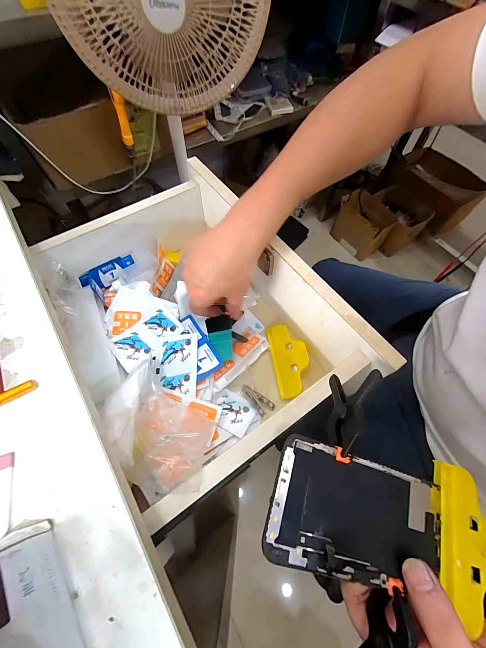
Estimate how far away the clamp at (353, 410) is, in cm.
19.0
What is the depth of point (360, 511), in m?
0.168
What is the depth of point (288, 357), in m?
0.332
